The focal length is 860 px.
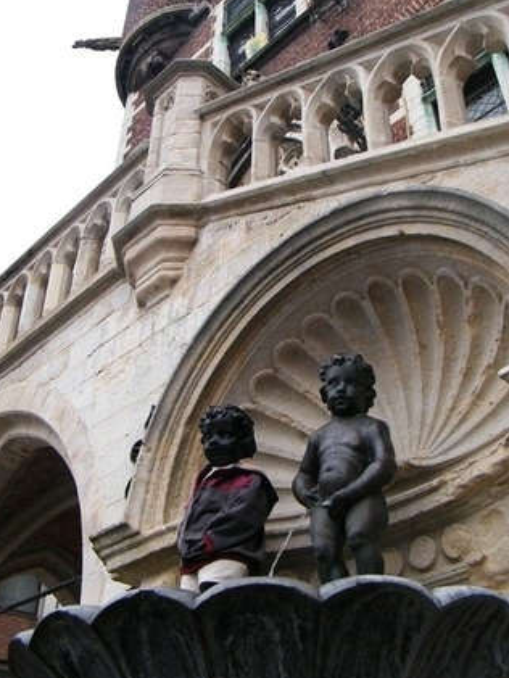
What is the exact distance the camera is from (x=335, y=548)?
3.31 m

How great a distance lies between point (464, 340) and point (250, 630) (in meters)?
2.24

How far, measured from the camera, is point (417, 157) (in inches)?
175

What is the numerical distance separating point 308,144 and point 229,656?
11.2ft

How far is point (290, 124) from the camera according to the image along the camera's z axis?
5874 millimetres

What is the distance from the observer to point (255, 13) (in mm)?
13739

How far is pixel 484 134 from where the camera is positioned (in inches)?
166

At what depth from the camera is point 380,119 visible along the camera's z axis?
498cm

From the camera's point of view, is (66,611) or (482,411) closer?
(66,611)

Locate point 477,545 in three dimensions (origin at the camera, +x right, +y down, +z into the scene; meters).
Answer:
(0.99, 0.92, 3.83)

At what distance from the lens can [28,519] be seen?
8.63m

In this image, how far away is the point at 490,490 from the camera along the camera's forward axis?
12.5 ft

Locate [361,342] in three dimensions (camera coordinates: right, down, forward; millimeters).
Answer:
(595, 17, 4749)

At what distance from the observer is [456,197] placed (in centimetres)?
400

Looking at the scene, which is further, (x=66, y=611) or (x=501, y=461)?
(x=501, y=461)

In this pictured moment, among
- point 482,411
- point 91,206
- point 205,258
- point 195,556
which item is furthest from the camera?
point 91,206

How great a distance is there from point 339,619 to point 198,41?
1385cm

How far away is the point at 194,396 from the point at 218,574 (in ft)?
4.72

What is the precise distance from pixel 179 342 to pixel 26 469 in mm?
3317

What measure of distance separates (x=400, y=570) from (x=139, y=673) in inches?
66.4

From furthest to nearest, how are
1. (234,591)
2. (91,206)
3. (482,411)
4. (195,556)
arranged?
(91,206) > (482,411) > (195,556) > (234,591)

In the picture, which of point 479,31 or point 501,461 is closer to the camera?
point 501,461

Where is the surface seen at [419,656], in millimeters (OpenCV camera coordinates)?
(484, 928, 2533)
